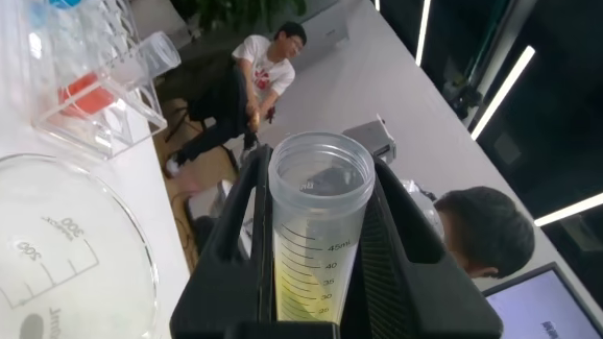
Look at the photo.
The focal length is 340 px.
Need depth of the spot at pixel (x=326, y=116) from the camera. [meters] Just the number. 3.56
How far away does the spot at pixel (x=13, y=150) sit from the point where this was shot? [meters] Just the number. 0.23
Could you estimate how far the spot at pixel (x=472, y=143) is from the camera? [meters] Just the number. 3.13
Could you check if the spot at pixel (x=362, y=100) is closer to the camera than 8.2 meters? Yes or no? yes
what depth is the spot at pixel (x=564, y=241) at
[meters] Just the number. 3.49
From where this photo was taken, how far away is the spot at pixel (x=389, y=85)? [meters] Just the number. 3.50
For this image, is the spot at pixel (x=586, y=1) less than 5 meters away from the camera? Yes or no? yes
